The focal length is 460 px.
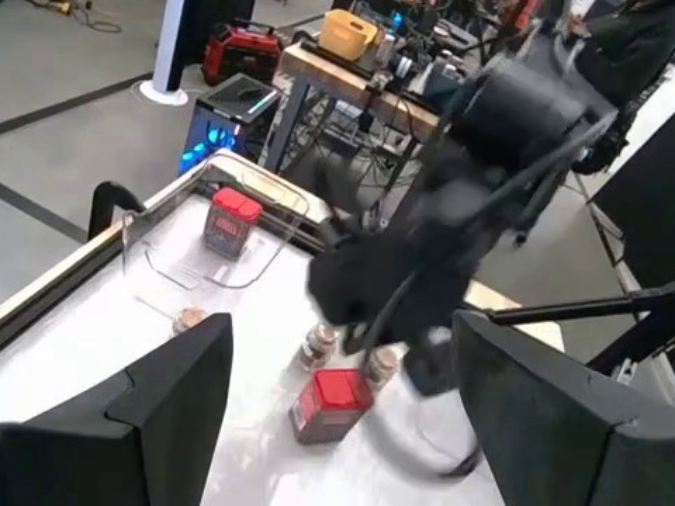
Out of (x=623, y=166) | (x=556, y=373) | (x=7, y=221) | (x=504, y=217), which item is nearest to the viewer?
(x=556, y=373)

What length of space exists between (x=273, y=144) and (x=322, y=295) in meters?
1.660

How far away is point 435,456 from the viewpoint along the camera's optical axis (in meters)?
0.571

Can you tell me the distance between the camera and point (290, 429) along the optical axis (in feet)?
1.693

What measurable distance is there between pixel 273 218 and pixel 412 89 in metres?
1.173

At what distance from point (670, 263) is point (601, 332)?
100.2 cm

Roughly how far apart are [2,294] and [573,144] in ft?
5.448

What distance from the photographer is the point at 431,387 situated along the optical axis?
0.334m

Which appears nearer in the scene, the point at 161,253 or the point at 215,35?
the point at 161,253

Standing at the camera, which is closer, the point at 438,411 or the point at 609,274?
the point at 438,411

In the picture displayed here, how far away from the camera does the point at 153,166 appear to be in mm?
2211

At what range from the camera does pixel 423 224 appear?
0.835ft

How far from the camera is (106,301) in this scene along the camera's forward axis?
0.535m

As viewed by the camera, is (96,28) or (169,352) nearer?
(169,352)

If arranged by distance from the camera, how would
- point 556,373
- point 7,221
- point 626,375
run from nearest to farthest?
point 556,373
point 626,375
point 7,221

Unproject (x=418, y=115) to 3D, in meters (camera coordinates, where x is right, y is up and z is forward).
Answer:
(0.273, 0.470, 1.587)

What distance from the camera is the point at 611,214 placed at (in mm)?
3888

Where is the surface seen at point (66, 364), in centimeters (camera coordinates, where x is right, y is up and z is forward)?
(-28.6, -11.8, 45.8)

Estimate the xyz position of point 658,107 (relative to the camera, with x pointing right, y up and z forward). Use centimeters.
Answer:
(256.5, 116.7, 381.5)

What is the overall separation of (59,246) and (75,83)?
1365 millimetres

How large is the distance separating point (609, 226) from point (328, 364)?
12.782 ft

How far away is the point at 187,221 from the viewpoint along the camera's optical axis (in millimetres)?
705

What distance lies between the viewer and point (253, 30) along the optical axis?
3.283 m
